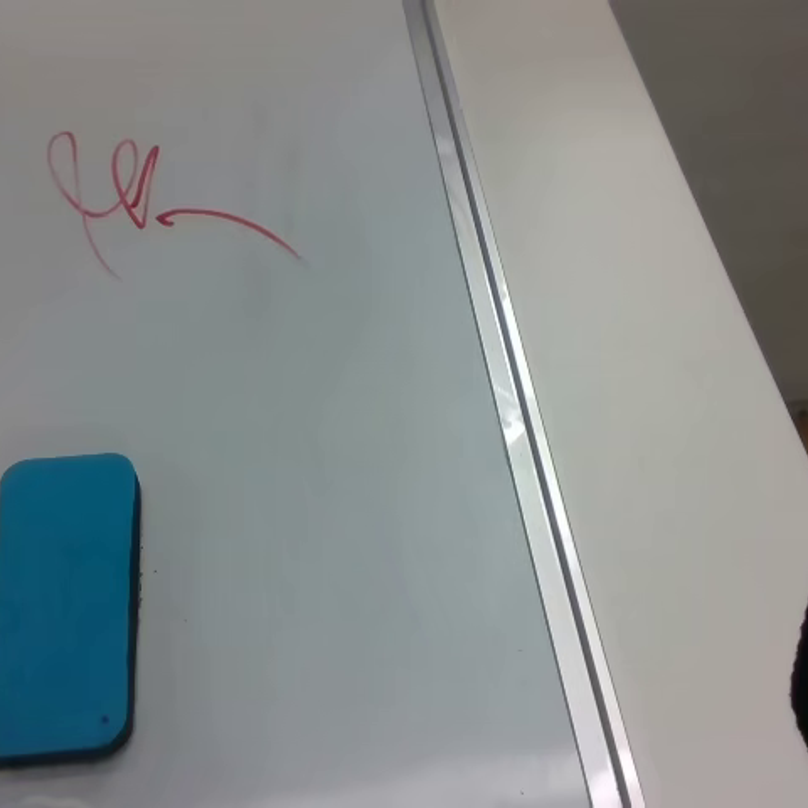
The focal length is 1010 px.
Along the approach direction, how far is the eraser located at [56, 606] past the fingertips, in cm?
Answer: About 23.1 cm.
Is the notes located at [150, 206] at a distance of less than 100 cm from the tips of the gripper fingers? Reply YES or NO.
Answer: YES.
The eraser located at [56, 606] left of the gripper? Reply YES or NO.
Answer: YES.
